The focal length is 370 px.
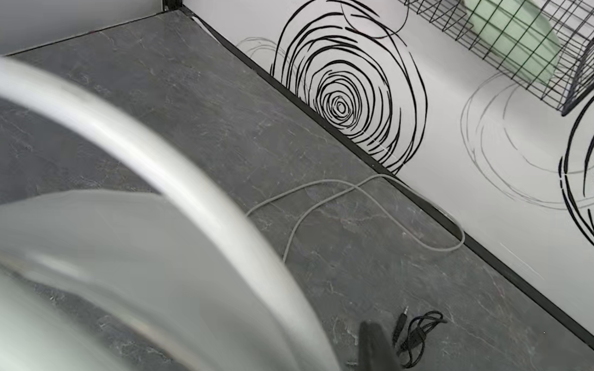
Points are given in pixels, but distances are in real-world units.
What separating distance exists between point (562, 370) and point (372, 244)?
27.8 centimetres

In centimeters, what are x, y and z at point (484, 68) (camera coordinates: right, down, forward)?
(25.2, -14.6, 45.2)

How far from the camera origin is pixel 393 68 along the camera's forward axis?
541 mm

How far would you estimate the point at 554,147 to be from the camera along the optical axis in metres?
0.443

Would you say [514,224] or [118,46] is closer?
[514,224]

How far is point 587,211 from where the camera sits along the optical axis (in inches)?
17.86

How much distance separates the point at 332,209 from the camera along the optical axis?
532 millimetres

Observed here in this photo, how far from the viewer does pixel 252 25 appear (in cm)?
68.7

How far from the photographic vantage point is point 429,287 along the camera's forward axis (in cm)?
49.6

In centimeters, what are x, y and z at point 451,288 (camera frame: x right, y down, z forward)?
(21.2, 12.9, 50.1)

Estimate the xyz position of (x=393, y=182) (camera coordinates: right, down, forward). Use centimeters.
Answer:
(16.3, -0.7, 60.5)

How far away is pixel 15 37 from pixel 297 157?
0.500 meters

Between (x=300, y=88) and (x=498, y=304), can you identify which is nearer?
(x=498, y=304)

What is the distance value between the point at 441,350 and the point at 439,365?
0.056ft

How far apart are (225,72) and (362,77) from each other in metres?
0.245

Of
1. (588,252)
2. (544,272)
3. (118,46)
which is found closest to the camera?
(588,252)

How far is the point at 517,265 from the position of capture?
1.831 feet

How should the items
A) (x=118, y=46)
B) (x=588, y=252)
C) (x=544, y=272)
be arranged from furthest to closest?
(x=118, y=46) > (x=544, y=272) > (x=588, y=252)

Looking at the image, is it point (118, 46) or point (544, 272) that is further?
point (118, 46)

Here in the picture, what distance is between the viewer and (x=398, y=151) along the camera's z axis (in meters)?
0.607

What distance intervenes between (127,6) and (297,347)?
811mm

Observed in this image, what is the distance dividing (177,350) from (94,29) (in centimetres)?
78.5

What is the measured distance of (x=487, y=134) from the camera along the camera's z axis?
19.44 inches
